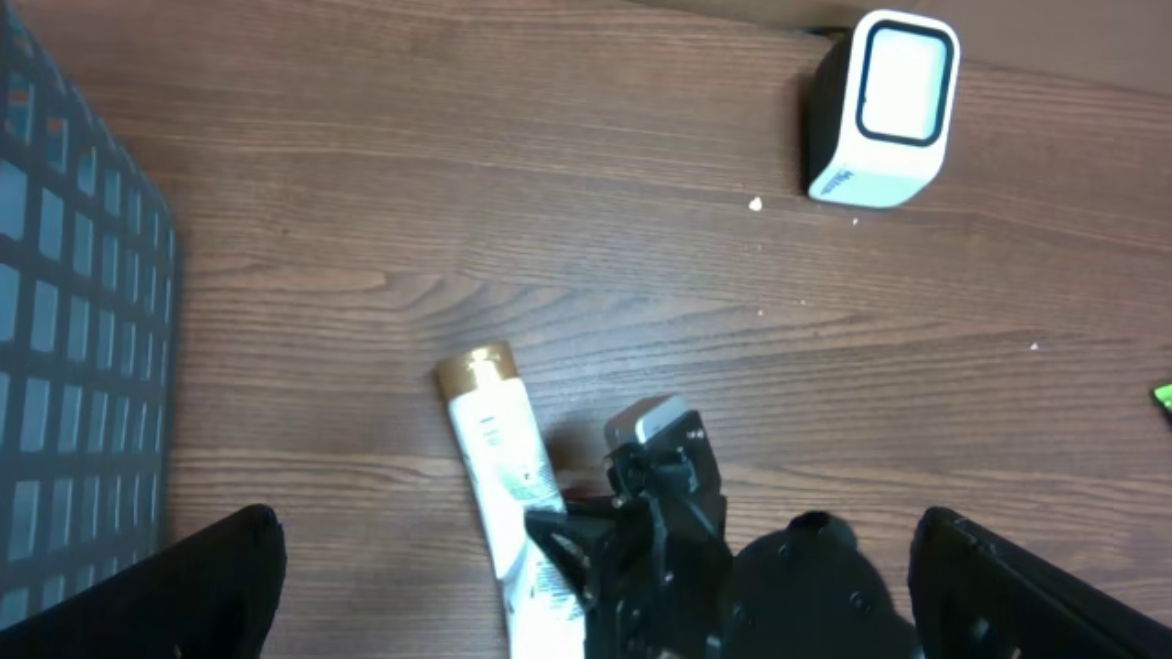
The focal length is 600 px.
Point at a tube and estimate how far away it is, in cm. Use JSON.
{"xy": [495, 423], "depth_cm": 35.8}
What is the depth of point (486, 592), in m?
0.38
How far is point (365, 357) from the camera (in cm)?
39.4
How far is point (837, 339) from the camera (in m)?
0.47
